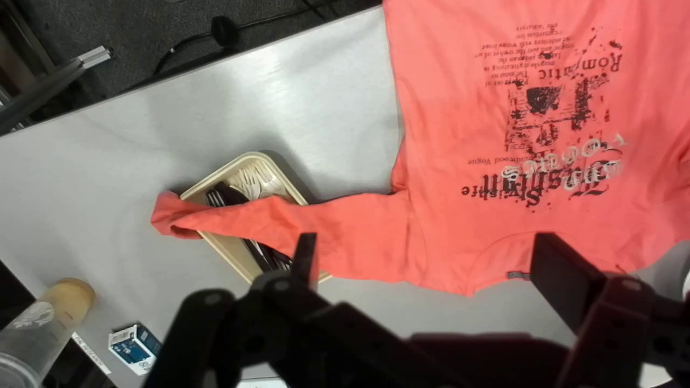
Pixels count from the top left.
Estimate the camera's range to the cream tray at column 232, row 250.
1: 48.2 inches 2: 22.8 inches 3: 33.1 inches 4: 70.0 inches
2

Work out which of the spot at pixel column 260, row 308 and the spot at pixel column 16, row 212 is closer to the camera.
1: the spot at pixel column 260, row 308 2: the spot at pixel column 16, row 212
1

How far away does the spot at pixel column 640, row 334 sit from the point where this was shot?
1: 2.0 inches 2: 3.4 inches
2

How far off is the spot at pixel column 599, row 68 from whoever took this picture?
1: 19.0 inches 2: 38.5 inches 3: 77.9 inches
1

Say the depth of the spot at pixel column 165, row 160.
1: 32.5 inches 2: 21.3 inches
2

